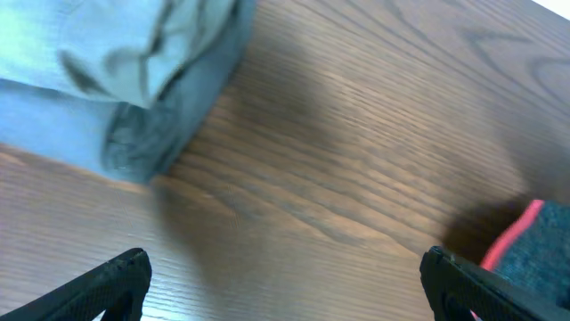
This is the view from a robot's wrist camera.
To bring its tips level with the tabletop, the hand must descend 11.8 cm.
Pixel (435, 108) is 0.0 cm above the tabletop.
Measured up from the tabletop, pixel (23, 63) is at 7.3 cm.
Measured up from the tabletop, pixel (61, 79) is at 7.4 cm.
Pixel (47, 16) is 8.4 cm above the tabletop.
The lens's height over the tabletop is 21.5 cm.
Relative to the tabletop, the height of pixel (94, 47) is 8.6 cm.
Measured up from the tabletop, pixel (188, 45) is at 6.2 cm.
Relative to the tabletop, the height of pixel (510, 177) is 0.0 cm.
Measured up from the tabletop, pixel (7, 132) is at 2.9 cm.
